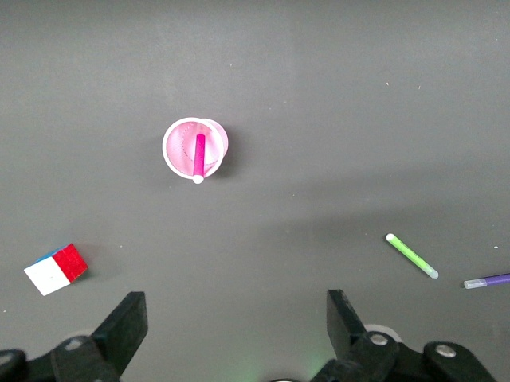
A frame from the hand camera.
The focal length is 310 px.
From the end effector fingertips to the pink cup it is 0.415 m.
From the end effector fingertips to the pink marker seen at <199, 163> it is 0.323 m.
